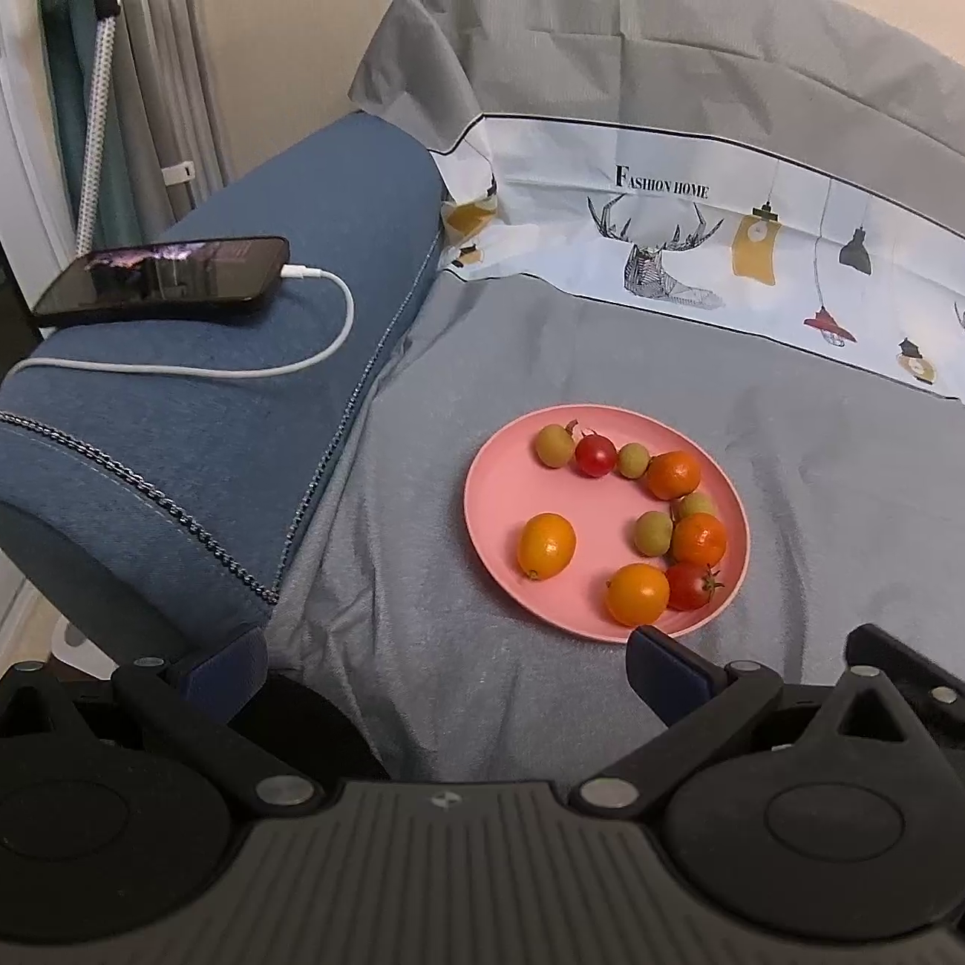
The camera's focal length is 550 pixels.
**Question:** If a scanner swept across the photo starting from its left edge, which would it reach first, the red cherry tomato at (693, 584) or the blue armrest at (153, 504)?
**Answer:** the blue armrest

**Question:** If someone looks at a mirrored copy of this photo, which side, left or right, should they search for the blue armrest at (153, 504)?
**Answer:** right

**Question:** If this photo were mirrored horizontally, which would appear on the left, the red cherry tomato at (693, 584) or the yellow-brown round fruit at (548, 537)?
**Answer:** the red cherry tomato

